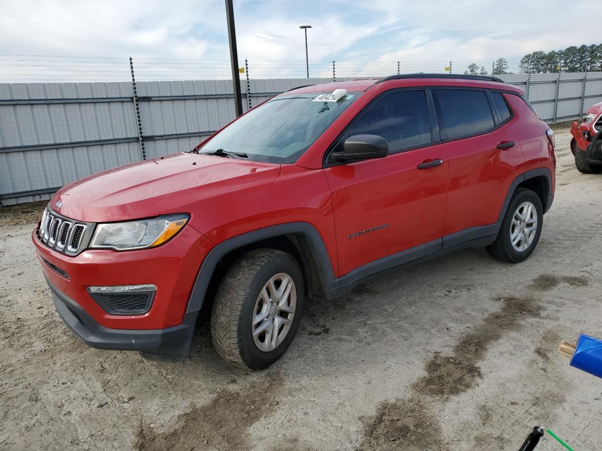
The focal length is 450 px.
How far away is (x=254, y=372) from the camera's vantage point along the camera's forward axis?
2.78m

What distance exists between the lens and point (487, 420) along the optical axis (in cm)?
228

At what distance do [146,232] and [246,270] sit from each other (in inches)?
23.2

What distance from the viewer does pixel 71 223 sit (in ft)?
7.96

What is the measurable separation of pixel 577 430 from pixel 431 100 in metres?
2.45

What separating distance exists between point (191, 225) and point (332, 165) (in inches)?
41.0

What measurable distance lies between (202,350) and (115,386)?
22.7 inches

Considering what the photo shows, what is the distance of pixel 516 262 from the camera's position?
438 cm

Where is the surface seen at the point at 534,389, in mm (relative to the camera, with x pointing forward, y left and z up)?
(2490, -1292, -909)

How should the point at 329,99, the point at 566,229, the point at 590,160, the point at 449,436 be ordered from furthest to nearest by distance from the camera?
1. the point at 590,160
2. the point at 566,229
3. the point at 329,99
4. the point at 449,436

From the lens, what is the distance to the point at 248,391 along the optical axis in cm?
261

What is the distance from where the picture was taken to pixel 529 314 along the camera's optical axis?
3375 millimetres

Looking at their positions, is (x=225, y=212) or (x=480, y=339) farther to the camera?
(x=480, y=339)

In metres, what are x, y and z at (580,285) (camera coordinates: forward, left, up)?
(3.83, -2.38, -0.51)

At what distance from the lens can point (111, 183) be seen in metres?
2.72

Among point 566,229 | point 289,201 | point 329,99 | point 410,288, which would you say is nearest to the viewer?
point 289,201

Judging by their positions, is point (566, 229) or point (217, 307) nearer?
point (217, 307)

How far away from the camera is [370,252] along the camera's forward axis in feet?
10.2

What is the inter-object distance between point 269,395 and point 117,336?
894mm

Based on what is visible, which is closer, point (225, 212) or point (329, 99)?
point (225, 212)

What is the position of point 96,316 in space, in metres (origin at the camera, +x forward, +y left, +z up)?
(2.35, 1.07, -0.48)

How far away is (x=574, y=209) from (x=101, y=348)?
6.39 metres

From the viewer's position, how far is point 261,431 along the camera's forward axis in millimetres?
2283
